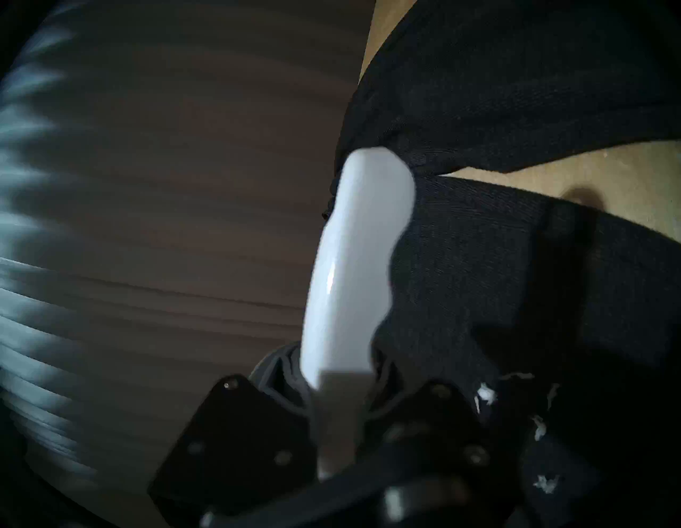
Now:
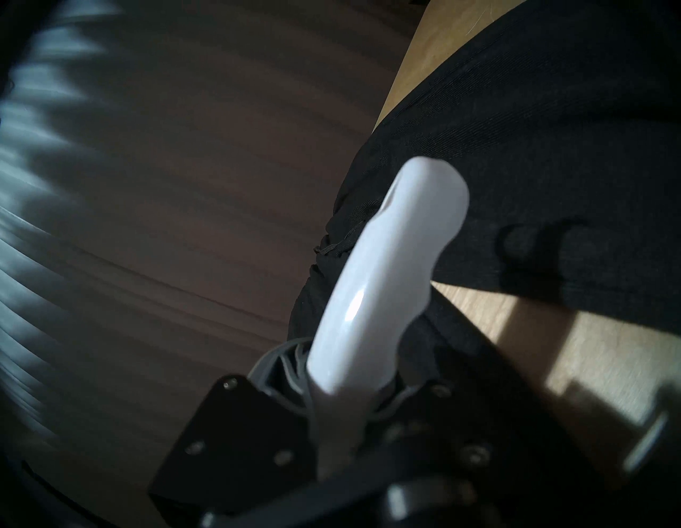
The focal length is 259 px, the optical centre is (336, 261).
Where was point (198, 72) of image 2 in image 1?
[162, 71]
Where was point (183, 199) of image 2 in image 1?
[173, 203]
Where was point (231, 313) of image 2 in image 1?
[246, 307]
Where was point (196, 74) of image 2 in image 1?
[160, 74]
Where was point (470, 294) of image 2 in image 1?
[538, 170]
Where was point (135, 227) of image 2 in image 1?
[131, 241]
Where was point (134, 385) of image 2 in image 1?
[164, 400]
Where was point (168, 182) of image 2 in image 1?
[154, 189]
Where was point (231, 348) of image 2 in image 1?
[253, 342]
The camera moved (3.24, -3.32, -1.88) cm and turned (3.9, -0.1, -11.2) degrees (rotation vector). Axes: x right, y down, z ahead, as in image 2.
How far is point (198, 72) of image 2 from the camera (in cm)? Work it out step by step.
In image 1: (162, 71)
Lens distortion: too large to triangulate
Estimated depth ≈ 89.5 cm
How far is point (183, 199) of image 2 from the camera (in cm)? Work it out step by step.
In image 1: (173, 203)
Lens distortion: too large to triangulate
Estimated depth ≈ 103.9 cm
